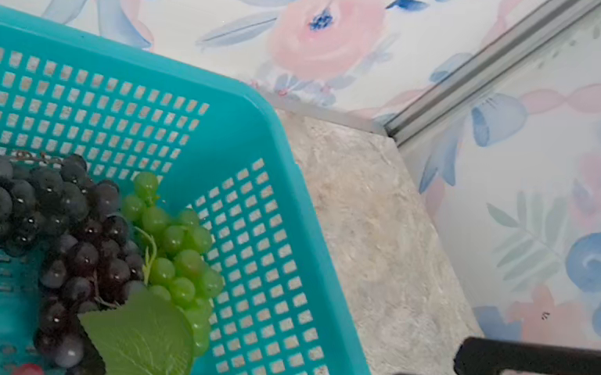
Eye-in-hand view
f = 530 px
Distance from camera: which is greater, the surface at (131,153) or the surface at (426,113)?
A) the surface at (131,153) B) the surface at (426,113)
B)
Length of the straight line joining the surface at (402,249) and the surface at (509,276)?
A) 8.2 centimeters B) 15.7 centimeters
B)
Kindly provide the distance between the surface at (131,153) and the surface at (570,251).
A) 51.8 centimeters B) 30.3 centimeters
A)
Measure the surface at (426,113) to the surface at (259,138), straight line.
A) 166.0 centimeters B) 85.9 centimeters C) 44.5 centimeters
C)
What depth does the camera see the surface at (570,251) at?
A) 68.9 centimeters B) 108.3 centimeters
A)
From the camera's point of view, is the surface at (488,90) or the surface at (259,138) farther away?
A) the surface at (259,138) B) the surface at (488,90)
B)
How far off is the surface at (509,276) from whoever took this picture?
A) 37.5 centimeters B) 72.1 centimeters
B)
